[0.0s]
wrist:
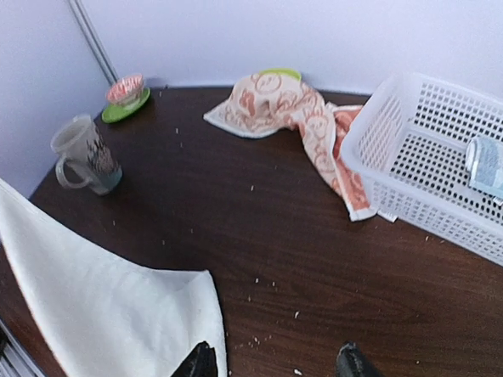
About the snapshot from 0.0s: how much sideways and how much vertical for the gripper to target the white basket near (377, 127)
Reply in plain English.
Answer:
The gripper is lined up with the white basket near (377, 127) once it moves 14.2 centimetres right and 3.3 centimetres up.
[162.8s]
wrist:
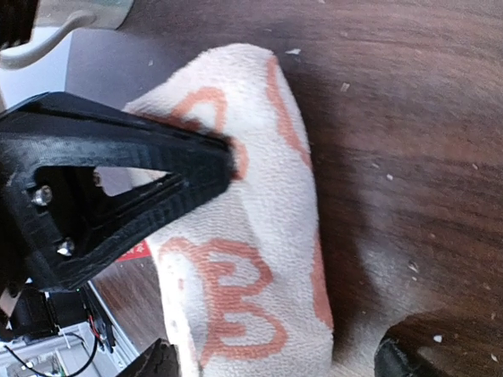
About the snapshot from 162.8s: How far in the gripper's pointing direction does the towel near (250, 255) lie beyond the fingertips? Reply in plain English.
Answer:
The approach-axis offset between the TCP and the towel near (250, 255) is 1.5 centimetres.
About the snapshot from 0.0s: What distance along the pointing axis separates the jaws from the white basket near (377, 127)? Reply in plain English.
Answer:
Along the gripper's pointing direction, the white basket near (377, 127) lies ahead of the fingertips by 31.3 centimetres.
